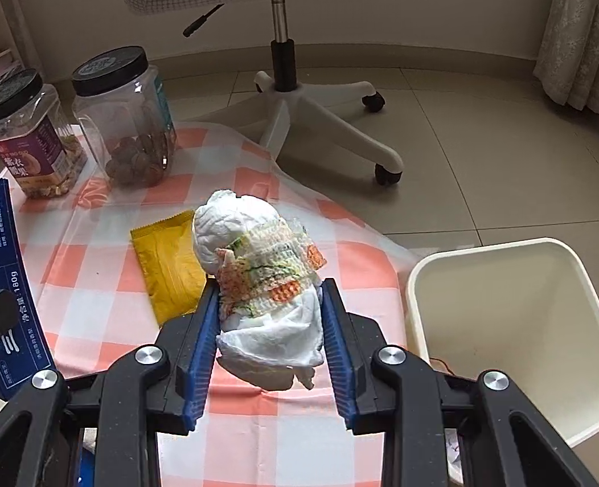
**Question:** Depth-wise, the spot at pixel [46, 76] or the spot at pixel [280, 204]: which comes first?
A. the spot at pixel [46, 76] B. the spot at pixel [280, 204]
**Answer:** B

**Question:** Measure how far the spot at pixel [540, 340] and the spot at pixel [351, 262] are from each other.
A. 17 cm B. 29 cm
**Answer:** B

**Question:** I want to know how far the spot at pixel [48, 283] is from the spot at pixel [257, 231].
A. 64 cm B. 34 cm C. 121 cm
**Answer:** B

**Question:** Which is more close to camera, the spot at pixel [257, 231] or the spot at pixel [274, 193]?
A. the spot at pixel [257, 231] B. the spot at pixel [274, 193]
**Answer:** A

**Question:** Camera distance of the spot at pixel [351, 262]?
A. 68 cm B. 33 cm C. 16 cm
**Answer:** B

